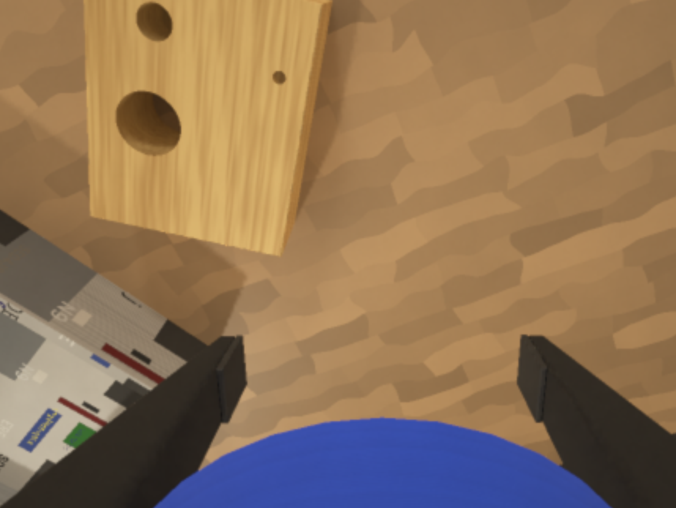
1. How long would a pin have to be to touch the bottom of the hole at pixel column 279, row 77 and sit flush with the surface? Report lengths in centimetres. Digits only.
0.4
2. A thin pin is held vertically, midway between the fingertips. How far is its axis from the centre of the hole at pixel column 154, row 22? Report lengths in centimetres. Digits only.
12.5
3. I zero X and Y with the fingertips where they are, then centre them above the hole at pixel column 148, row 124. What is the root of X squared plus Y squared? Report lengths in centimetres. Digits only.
11.0
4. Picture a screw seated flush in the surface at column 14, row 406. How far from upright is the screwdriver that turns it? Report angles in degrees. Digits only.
0
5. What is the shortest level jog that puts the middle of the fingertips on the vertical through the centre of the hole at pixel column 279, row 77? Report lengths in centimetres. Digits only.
8.0
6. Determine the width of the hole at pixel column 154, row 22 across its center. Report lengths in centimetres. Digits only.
1.4
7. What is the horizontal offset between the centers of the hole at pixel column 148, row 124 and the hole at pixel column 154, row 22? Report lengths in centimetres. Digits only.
4.0
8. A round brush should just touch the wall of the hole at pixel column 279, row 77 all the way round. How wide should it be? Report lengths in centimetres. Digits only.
0.5
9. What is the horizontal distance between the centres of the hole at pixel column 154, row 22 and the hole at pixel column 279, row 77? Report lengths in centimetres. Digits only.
5.0
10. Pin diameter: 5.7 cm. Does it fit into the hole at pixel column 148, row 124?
No
